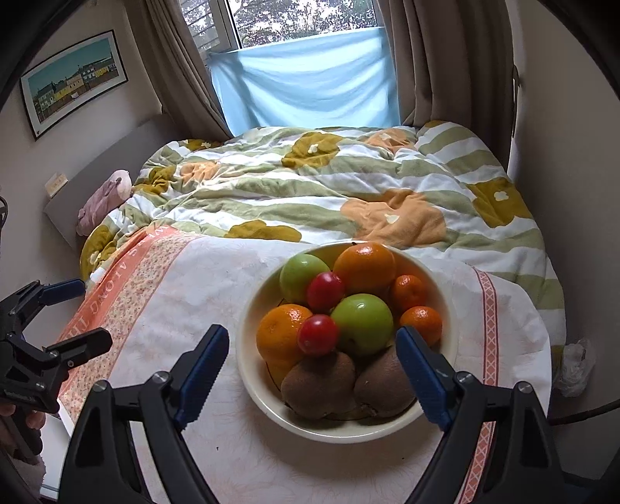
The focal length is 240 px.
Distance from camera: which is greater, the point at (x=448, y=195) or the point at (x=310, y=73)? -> point at (x=310, y=73)
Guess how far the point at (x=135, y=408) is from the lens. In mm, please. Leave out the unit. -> 54
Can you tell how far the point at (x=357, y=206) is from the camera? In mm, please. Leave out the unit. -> 634
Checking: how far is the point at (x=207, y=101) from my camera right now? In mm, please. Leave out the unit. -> 1161
